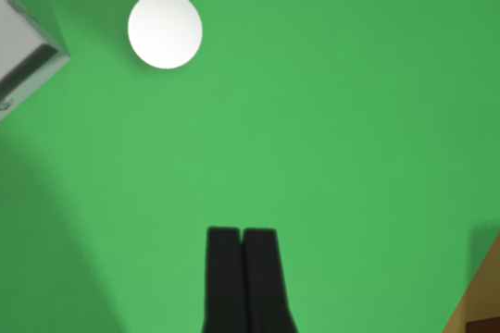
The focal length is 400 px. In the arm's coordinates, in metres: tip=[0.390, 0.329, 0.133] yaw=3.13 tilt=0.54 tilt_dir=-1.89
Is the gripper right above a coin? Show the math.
Coin: at (165, 31)
Spot straight below the gripper: (203, 196)
Error right in the image ≈ -0.015 m
Error up in the image ≈ 0.055 m
Image right, in the arm's axes = (cos(yaw), sin(yaw)) = (cos(3.13), sin(3.13)) = (-1.000, 0.012)
Image up, in the arm's axes = (-sin(yaw), cos(yaw)) = (-0.012, -1.000)
Move = error right × image right + error up × image up = -0.015 × (-1.000, 0.012) + 0.055 × (-0.012, -1.000) = (0.014, -0.055) m
Goal = tip + move = (0.390, 0.329) + (0.014, -0.055) = (0.404, 0.274) m
Distance to move = √(0.014² + (-0.055)²) = 0.057 m
Lined up (within 0.02 m)? 0.057 ≥ 0.02, so no
